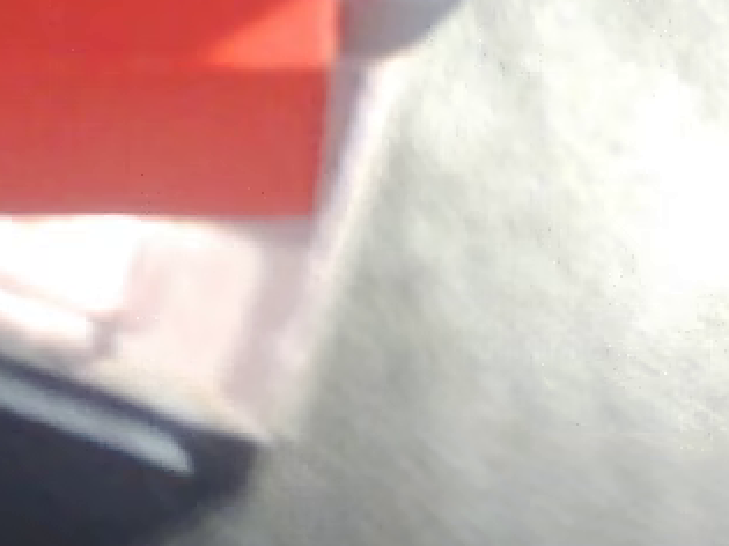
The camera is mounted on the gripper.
[request] How far off is the spot at x=674, y=45 from whoever took this picture?
[reply] 15.7 centimetres
[request] Could you estimate how far the spot at x=621, y=331 is from the camera?
[reply] 14.8 centimetres
[request] How far back from the lens is the spot at x=582, y=514?
[reply] 14.3 centimetres
